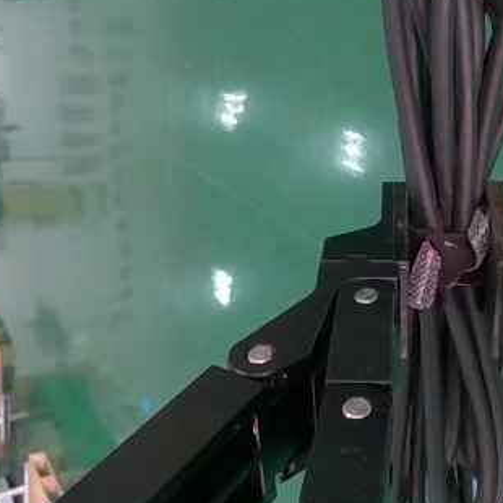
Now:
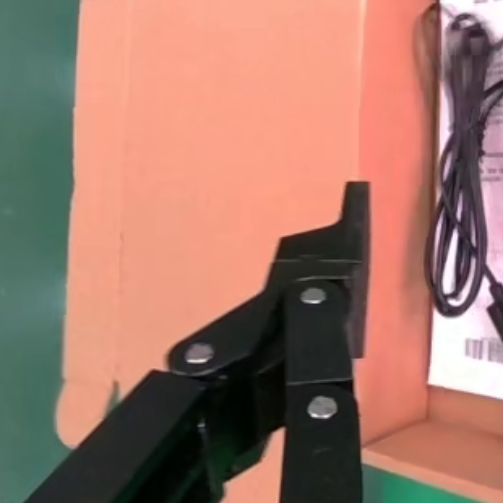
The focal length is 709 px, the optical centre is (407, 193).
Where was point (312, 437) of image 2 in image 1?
on the gripper
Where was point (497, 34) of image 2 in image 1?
out of view
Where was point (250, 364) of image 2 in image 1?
on the gripper
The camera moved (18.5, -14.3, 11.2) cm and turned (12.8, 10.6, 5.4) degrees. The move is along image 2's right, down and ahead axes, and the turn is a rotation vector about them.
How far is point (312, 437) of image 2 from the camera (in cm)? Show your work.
Same point in image 1: it moves with the camera, so can't triangulate
Depth by eye ≈ 9.1 cm
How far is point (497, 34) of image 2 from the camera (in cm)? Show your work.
Same point in image 1: out of view, so can't triangulate
Depth by eye ≈ 31.2 cm
